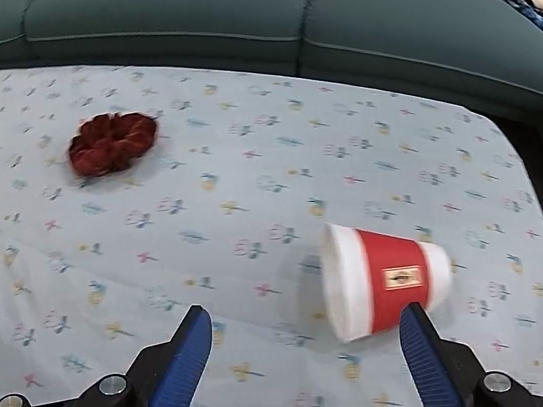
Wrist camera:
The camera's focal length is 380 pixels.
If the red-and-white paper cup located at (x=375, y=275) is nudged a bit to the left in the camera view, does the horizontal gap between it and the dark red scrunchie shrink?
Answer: yes
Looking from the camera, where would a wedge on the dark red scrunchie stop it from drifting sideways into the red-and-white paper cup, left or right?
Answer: right
